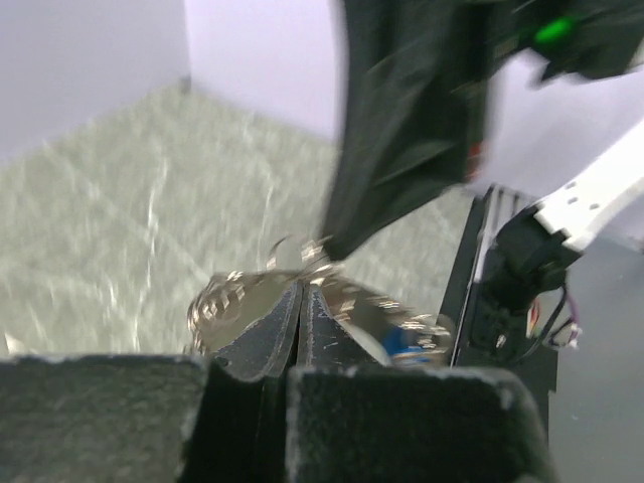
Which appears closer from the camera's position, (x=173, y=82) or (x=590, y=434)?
(x=590, y=434)

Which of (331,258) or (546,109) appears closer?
(331,258)

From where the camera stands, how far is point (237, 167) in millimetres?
703

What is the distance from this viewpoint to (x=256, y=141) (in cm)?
76.9

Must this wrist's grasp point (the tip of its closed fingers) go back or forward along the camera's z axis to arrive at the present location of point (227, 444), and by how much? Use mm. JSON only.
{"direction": "back", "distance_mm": 104}

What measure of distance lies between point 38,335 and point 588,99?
83.5 cm

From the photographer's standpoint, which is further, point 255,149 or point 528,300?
point 255,149

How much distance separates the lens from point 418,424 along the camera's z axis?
3.1cm

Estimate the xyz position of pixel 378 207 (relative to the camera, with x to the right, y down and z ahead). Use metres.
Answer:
(0.027, -0.017, 0.183)

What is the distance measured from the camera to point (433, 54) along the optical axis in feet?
0.504

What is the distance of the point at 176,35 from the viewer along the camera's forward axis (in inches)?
32.56

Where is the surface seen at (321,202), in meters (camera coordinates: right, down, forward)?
(0.001, -0.070, 0.668)

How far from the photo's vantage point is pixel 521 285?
1.651 ft

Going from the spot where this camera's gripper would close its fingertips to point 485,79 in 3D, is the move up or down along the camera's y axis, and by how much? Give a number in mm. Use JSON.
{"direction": "up", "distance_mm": 92}

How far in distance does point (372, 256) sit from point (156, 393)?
0.571 m

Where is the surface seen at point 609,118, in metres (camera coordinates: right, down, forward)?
(0.464, -0.202, 0.626)

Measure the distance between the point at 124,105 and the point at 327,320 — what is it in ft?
2.794

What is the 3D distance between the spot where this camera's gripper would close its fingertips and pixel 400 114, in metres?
0.082

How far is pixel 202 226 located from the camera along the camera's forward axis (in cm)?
58.8

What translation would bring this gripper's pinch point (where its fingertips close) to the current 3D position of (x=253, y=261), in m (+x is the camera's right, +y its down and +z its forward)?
(-0.090, 0.006, 0.408)

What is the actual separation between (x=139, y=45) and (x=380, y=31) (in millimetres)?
769

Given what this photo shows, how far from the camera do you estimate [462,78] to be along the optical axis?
0.573ft

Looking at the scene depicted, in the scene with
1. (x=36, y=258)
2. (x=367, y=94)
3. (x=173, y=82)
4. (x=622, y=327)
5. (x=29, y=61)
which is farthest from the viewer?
(x=173, y=82)

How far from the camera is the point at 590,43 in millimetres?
229

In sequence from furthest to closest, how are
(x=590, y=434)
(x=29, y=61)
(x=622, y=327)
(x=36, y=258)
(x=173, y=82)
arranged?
(x=173, y=82) > (x=29, y=61) > (x=622, y=327) > (x=36, y=258) > (x=590, y=434)

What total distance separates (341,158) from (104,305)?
42.2 centimetres

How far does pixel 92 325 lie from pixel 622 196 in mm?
601
